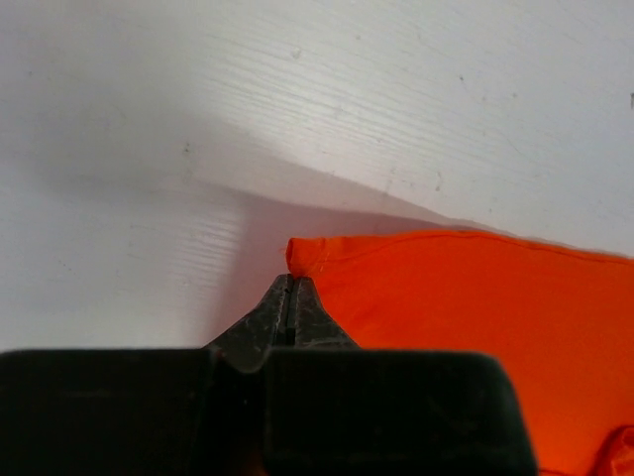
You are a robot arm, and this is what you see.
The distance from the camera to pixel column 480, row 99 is 21.7 cm.
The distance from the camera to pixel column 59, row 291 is 19.7 cm.
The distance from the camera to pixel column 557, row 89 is 22.7 cm.
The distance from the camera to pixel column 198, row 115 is 18.4 cm.
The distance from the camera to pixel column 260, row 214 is 20.9 cm.
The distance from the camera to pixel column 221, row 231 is 20.7 cm.
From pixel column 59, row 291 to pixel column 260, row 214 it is 10.9 cm.
